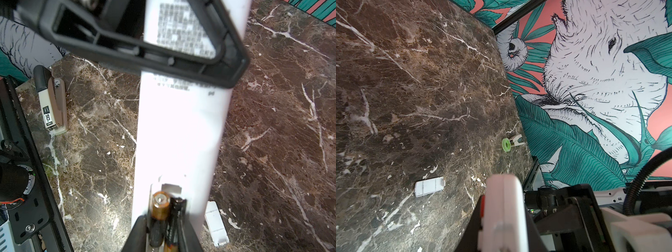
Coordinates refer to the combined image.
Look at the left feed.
Input: How far does the camera sit from the stapler near column 53, row 105, in m?
Output: around 0.338 m
Input: I'm trying to tell which is farther from the camera, the remote control near column 180, row 136 or the marble table near column 299, row 136.
Output: the marble table
Input: Determine the length of the stapler near column 53, row 105. Answer in m.
Output: around 0.150 m
